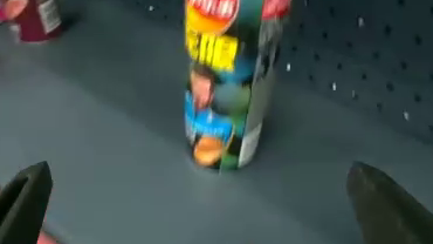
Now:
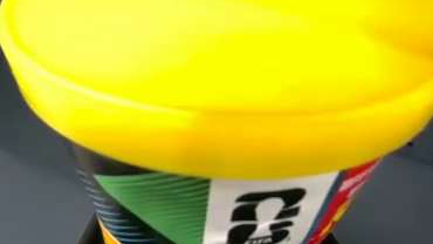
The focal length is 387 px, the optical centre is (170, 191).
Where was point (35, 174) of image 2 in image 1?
[98, 105]
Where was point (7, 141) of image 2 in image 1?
[81, 77]
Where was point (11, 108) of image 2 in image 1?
[88, 52]
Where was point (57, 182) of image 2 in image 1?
[114, 114]
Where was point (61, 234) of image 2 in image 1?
[108, 152]
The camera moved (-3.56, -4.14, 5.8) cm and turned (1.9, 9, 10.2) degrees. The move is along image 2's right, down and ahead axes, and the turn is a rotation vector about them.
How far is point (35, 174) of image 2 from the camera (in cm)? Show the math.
Same point in image 1: (98, 105)
Lens distortion: small
Without the rotation = (98, 105) rotated by (-1.9, -9, -10.2) degrees = (20, 135)
Shift in y = 135 - 174 = -39 px
Pixels from centre = 135 - 191 = -56 px
Depth = (focal length * move down - pixels from centre * move ahead) / shift = (387 * (-4.14) - (-56) * 5.8) / (-39) = (-1602.18 - (-324.8)) / (-39) = -1277.38 / (-39) = 32.8 cm
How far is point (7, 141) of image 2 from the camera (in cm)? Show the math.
Same point in image 1: (81, 77)
Lens distortion: small
Without the rotation = (81, 77) rotated by (-1.9, -9, -10.2) degrees = (-4, 109)
Shift in y = 109 - 141 = -32 px
Pixels from centre = 109 - 191 = -82 px
Depth = (focal length * move down - pixels from centre * move ahead) / shift = (387 * (-4.14) - (-82) * 5.8) / (-32) = (-1602.18 - (-475.6)) / (-32) = -1126.58 / (-32) = 35.2 cm
